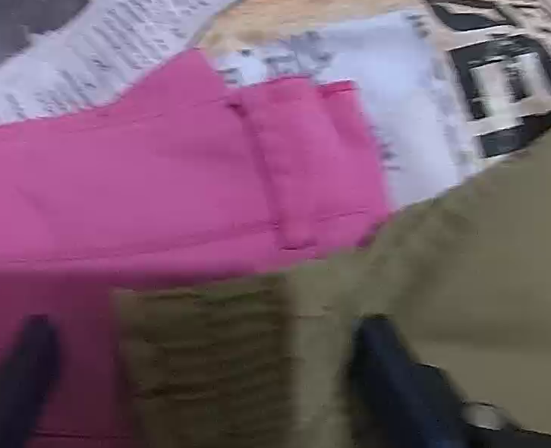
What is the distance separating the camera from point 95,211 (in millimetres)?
128

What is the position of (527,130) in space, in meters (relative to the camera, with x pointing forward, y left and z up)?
(0.139, -0.087, 0.030)

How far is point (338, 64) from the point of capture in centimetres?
15.4

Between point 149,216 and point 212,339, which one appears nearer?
point 212,339

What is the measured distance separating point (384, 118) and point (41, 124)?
11.9cm

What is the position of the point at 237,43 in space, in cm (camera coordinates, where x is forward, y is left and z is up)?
(16.0, 1.2, 6.5)

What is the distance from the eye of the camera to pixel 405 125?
0.15 metres

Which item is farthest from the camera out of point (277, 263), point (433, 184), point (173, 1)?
point (173, 1)

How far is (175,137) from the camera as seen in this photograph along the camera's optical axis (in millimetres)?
133

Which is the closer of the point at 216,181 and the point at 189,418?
the point at 189,418

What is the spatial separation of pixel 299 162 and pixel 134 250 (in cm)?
5.1

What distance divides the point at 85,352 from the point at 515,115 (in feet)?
0.50

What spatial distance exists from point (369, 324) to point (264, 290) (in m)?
0.03

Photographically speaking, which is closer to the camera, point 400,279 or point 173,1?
point 400,279

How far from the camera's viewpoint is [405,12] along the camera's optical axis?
0.510ft

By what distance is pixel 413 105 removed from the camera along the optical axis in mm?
150

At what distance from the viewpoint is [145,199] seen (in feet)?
0.42

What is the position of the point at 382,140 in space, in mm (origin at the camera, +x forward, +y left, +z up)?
(148, -35, 27)

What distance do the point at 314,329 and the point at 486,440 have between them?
0.04m

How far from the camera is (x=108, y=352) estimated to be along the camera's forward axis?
113 mm

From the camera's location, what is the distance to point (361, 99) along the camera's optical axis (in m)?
0.15

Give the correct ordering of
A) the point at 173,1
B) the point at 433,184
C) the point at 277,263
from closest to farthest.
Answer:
the point at 277,263, the point at 433,184, the point at 173,1

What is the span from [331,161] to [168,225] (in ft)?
0.16
